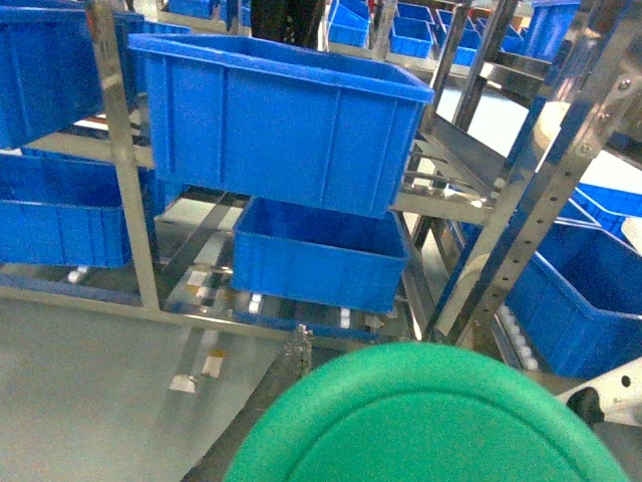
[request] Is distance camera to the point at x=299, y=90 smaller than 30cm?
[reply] no
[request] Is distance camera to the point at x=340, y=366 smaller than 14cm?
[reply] yes
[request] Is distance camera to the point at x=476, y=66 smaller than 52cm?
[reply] no
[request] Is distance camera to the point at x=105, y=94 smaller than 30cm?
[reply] no
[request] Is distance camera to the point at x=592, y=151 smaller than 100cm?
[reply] yes
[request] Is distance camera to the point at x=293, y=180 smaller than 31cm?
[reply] no
